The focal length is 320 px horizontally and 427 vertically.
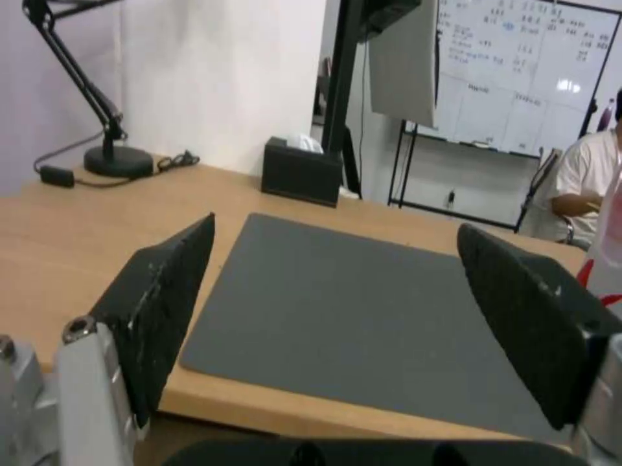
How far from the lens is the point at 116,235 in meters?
0.495

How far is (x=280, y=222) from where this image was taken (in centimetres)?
64.6

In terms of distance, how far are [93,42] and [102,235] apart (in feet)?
1.701

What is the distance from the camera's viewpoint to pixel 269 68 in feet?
2.706

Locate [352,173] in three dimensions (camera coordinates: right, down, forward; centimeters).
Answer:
(27.1, -28.9, 202.1)

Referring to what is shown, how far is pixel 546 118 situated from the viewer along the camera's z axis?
2727 millimetres

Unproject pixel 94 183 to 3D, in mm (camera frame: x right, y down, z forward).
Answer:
(-429, -75, 618)

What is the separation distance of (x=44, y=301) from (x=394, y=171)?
267.3 centimetres

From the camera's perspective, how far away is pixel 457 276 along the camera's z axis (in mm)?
586

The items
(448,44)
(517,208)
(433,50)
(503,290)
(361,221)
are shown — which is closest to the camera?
(503,290)

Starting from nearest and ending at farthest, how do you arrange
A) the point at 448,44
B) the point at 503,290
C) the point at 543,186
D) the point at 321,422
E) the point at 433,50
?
the point at 503,290
the point at 321,422
the point at 433,50
the point at 543,186
the point at 448,44

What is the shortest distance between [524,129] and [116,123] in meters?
3.135

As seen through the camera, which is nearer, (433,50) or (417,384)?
(417,384)

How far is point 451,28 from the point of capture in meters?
2.539

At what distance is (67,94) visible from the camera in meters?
0.809

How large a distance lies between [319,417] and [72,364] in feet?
0.870

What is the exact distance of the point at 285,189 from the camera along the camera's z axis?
0.778 m

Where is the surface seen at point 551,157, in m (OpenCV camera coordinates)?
(1.559, -0.369, 2.013)

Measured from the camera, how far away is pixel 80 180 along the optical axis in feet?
2.091

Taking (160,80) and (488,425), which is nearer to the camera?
(488,425)

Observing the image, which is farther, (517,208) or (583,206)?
(517,208)

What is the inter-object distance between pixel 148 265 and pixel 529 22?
10.858ft
